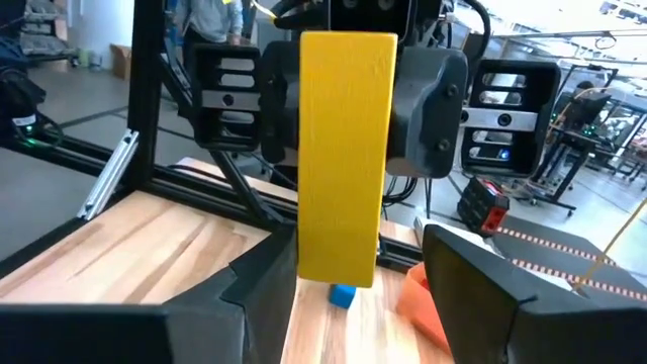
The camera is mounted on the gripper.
With depth measured from the camera, does `depth(the blue block at (345, 293)) < depth(the yellow block at (347, 59))` hold?
no

If the gripper always grabs whichever remaining object is closest to the camera, would it grab the yellow block at (347, 59) later than the blue block at (345, 293)?
no

